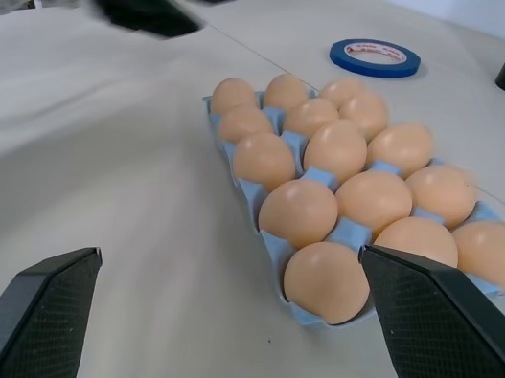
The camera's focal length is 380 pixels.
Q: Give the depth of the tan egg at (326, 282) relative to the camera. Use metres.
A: Close to 0.190 metres.
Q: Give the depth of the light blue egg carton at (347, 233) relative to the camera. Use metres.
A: Close to 0.222 metres.
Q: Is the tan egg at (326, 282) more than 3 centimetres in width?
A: Yes.
